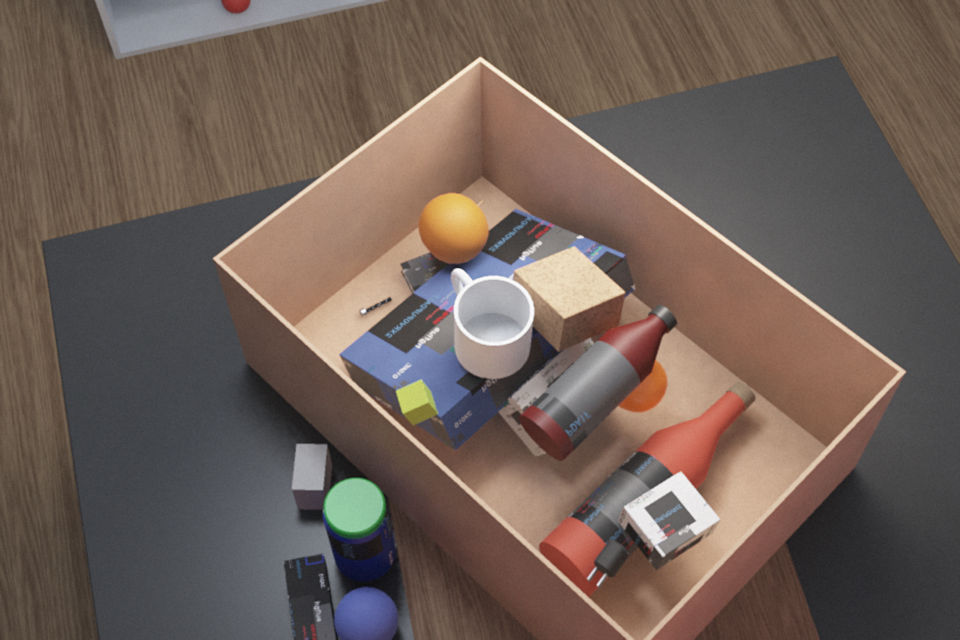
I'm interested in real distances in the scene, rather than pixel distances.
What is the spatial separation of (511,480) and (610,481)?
128 mm

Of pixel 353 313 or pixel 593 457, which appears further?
pixel 353 313

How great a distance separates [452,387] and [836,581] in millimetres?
467

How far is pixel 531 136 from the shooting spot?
61.86 inches

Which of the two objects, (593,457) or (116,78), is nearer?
(593,457)

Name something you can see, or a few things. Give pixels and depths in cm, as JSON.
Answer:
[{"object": "block", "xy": [416, 402], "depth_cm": 139.2}, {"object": "jar", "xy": [359, 529], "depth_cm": 133.7}]

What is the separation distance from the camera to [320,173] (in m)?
2.581

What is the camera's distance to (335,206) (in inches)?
59.54

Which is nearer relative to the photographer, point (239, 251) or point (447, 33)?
point (239, 251)

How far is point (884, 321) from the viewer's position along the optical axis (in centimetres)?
161.5

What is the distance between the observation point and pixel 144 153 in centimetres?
261.2

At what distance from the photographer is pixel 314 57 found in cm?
274.1

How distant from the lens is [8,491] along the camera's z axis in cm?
223.3

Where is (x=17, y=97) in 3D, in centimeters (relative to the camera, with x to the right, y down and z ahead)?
(-93.7, -45.1, 269.2)

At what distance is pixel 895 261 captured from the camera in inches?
65.38

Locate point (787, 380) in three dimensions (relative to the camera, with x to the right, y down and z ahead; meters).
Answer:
(0.346, 0.068, 1.492)

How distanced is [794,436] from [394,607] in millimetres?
502

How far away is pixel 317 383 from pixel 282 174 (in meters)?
1.238
